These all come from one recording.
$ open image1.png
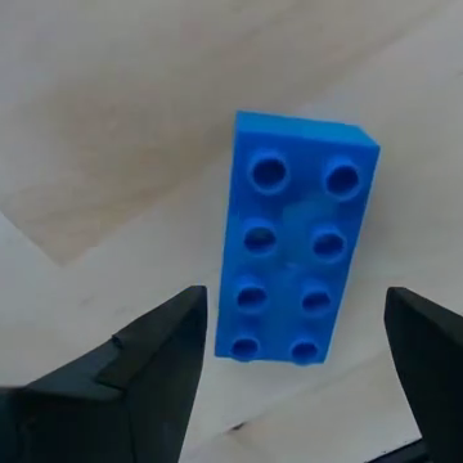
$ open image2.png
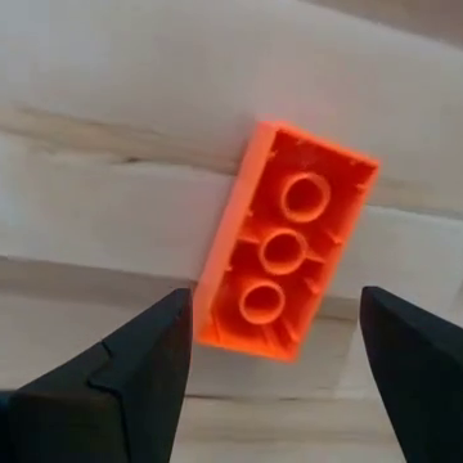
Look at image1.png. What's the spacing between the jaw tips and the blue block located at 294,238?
2.2 centimeters
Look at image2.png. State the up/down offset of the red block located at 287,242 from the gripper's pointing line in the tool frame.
1.0 centimeters up
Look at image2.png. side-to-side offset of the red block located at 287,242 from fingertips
0.3 centimeters to the right
